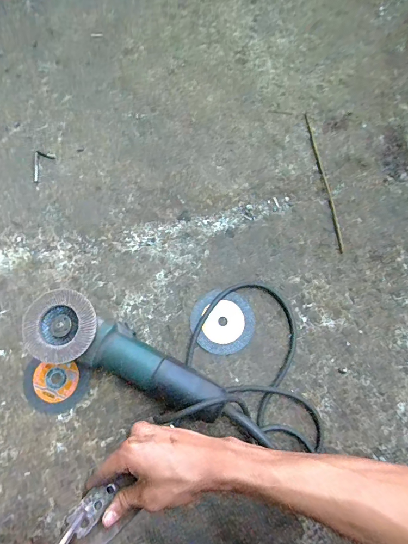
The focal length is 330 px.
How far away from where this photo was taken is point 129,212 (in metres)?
0.581

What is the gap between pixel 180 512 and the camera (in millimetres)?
456

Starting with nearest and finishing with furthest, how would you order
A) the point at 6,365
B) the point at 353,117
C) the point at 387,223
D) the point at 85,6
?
the point at 6,365
the point at 387,223
the point at 353,117
the point at 85,6

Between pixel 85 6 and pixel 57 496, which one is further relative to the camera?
pixel 85 6

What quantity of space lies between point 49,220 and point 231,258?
1.073 ft

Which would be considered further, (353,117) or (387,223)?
(353,117)

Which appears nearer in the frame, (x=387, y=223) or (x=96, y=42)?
(x=387, y=223)

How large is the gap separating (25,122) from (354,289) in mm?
674

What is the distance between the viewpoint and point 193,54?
65.7cm

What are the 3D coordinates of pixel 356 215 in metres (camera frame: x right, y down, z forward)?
(0.269, -0.100, 0.574)

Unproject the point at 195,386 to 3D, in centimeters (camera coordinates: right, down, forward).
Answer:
(-1.2, 15.7, 44.8)

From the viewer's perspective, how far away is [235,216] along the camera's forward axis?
0.589 meters

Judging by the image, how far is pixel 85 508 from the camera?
304mm

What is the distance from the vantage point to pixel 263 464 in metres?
0.305

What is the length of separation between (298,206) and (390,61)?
380 millimetres

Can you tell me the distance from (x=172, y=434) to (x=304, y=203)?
1.445 feet

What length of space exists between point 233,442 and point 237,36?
74.7 cm

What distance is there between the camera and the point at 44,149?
60.3 cm

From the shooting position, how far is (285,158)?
606 mm

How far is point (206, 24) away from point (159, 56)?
13.5 cm

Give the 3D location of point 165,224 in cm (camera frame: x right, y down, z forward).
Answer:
(-6.8, -8.5, 57.9)

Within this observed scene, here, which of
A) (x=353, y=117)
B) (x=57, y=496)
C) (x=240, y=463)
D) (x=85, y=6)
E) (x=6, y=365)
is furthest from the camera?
(x=85, y=6)

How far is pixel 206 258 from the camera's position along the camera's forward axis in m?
0.555
